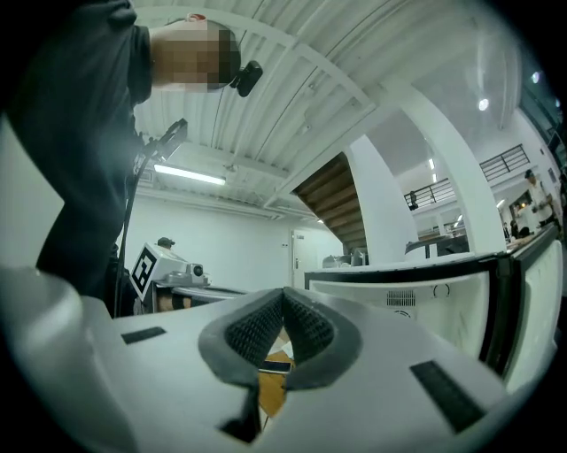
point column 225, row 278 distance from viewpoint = 2.72 metres.
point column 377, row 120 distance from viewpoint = 1.06 metres.
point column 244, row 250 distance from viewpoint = 3.12 metres.
